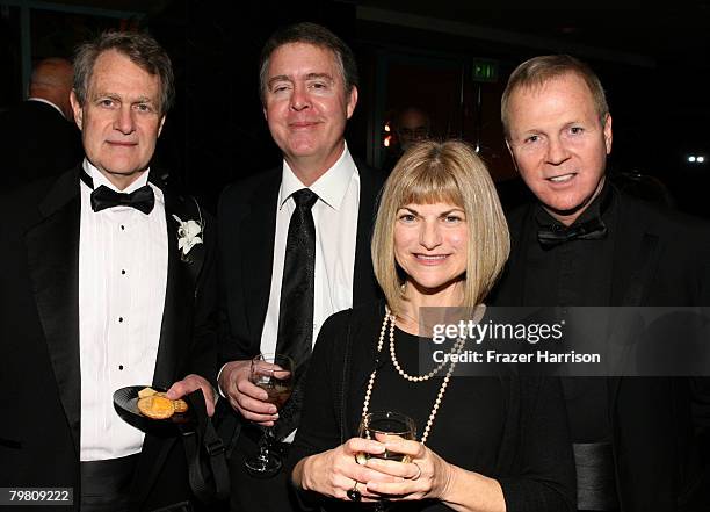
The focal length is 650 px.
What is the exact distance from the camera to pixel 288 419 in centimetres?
233

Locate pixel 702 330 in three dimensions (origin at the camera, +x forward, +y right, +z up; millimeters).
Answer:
(2127, 1137, -243)

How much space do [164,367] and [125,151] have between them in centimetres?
77

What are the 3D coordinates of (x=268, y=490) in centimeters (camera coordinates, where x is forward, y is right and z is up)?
(234, -31, -84)

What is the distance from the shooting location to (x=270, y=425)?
2.22 m

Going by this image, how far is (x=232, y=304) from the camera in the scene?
2.55 meters

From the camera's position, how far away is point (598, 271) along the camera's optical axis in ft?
7.39

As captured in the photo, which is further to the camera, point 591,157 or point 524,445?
point 591,157

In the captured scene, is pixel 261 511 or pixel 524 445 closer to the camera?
pixel 524 445

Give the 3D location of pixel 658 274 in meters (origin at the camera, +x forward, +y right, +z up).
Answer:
(2.08, 0.97, -0.06)

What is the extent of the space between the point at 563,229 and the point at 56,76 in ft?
13.5

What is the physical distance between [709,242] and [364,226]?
1.17 metres

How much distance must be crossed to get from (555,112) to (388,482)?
139 cm

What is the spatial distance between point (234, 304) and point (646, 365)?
149cm

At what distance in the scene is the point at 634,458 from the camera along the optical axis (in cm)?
204

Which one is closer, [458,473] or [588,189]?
[458,473]

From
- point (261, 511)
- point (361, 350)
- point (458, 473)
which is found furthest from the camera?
point (261, 511)

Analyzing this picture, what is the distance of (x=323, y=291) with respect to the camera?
2465 mm

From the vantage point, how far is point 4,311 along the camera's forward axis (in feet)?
6.96

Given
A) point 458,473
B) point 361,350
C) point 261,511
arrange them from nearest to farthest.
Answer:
1. point 458,473
2. point 361,350
3. point 261,511

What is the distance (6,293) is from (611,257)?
6.65 ft

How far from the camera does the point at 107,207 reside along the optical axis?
221 cm

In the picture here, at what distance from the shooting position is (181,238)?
2.42 metres
